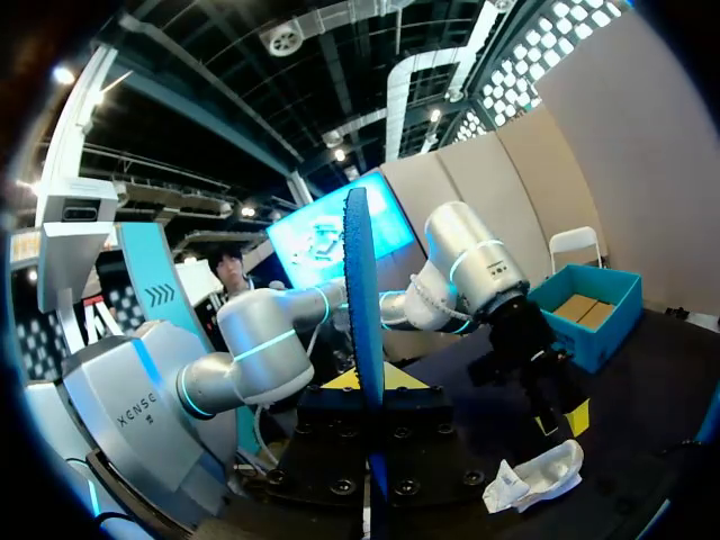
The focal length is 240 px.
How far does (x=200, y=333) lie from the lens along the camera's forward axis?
1.94 m

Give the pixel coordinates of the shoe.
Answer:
(536,473)

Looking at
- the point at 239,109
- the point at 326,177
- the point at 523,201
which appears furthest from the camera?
the point at 326,177

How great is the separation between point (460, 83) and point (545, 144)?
402.9 centimetres

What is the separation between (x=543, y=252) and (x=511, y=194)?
0.76m

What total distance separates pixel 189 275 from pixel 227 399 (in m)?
2.85

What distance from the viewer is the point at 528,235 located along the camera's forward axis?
7.081 feet

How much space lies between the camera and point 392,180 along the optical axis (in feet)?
6.17

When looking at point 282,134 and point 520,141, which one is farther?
point 282,134

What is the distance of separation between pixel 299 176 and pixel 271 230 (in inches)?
173.06

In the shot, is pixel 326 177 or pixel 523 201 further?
pixel 326 177

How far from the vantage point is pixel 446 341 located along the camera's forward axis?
2.10m

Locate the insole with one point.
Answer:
(362,326)

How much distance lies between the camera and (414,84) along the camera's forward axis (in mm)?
3893

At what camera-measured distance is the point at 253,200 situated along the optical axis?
209.65 inches

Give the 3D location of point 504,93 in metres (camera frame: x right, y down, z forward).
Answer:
(2.650, -3.771, 3.249)

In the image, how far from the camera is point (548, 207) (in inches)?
74.59

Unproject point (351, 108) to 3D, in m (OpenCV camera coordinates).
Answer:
(-0.536, -3.669, 4.216)

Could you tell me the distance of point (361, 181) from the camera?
5.886 ft
